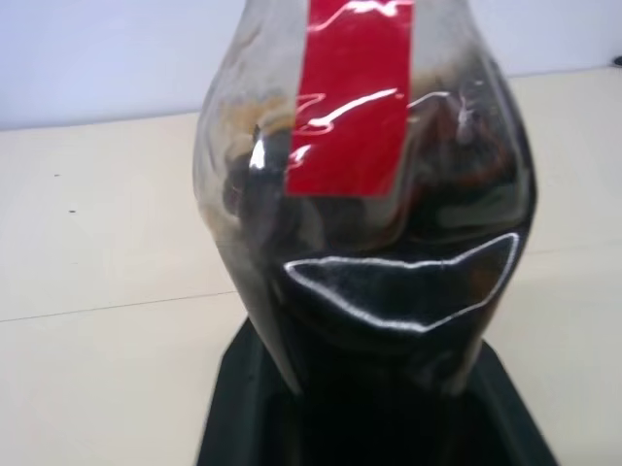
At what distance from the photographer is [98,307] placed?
8.53 inches

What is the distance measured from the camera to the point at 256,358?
0.214 ft

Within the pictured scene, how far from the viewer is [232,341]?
0.235 ft

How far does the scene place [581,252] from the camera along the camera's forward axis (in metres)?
0.205

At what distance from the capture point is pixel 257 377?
0.063m

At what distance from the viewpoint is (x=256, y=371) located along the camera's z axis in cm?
6.4

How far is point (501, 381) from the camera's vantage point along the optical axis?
6.9cm

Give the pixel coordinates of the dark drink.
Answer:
[408, 320]
